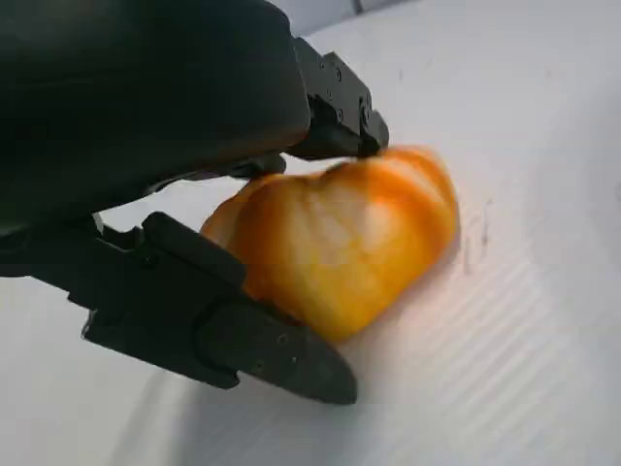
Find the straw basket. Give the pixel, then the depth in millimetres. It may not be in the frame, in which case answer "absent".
absent
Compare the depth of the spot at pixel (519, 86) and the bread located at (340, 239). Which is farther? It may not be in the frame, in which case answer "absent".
the spot at pixel (519, 86)
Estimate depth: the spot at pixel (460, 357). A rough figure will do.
approximately 121 mm
